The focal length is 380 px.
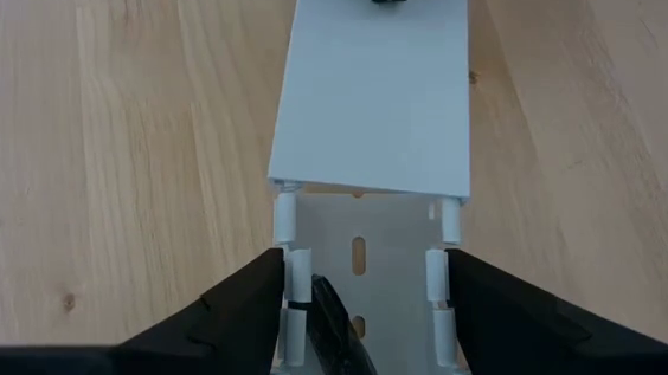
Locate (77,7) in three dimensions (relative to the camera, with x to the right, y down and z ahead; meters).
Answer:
(-0.107, -0.075, 0.161)

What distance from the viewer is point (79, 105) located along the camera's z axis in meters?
0.150

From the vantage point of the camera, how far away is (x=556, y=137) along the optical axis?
147 mm

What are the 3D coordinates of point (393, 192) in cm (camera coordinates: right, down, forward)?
(1.4, 0.1, 9.2)

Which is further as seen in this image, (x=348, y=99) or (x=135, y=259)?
(x=135, y=259)

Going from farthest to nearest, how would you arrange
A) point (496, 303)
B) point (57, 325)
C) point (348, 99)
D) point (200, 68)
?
point (200, 68) → point (57, 325) → point (348, 99) → point (496, 303)

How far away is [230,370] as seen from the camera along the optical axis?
0.063 m

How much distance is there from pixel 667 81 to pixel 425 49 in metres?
0.120

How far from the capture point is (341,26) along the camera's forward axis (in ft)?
0.347

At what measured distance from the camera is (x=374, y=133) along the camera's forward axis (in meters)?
0.095

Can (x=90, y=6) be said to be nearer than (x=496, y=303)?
No

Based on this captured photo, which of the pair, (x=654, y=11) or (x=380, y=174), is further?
(x=654, y=11)

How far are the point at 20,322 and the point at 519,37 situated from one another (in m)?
0.216

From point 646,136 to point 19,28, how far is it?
0.255 m

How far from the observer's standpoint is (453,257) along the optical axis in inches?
3.95

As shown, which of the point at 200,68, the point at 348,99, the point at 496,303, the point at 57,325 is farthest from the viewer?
the point at 200,68

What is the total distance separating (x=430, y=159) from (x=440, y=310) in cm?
3.8

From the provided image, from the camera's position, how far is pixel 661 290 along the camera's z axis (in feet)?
0.434

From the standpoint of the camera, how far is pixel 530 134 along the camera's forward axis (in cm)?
14.8

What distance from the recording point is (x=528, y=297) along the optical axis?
0.074 m

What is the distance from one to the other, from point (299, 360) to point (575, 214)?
112mm

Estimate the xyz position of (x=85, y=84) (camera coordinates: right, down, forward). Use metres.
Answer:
(-0.098, -0.041, 0.152)

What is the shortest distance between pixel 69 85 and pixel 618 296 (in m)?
0.221
